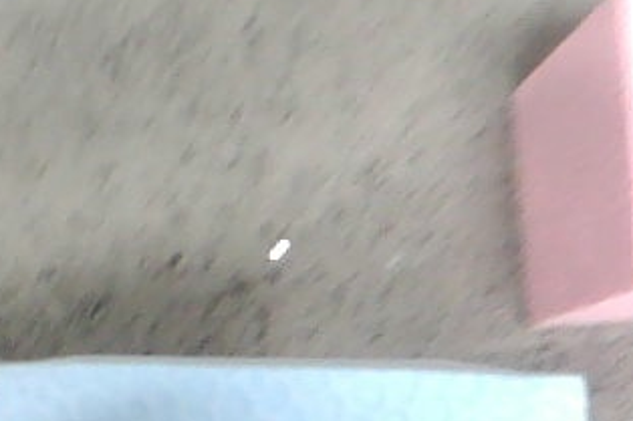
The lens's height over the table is 9.4 inches.
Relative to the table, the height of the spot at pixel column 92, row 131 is 0.0 inches.
